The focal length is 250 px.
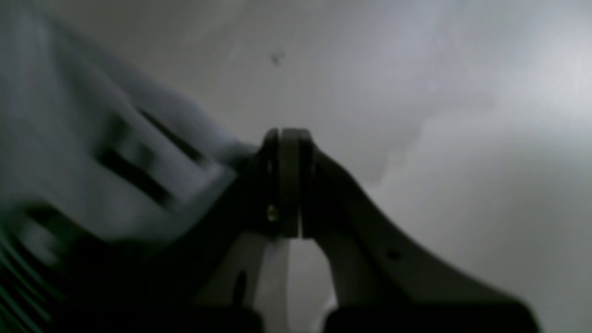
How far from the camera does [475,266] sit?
0.138 meters

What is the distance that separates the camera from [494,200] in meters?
0.134

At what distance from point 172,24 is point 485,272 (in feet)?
0.668

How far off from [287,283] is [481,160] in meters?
0.119

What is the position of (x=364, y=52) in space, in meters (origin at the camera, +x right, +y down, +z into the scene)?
(0.033, -0.055, 0.122)

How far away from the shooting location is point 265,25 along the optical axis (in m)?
0.117

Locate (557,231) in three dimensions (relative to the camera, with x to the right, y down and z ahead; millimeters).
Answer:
(145, 36, 138)

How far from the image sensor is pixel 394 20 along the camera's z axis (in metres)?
0.121

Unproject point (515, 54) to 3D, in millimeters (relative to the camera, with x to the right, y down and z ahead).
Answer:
(111, -57, 127)

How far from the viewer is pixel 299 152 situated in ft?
0.303

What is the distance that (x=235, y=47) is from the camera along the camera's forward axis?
11.8 cm

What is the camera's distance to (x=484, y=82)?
127 millimetres

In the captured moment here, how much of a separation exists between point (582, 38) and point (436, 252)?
135 mm

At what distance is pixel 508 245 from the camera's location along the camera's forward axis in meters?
0.138

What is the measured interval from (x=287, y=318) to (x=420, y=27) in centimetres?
16.2

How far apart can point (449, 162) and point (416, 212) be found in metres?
0.031

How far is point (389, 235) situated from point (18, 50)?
16.9 cm

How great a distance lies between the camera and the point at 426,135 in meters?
0.128
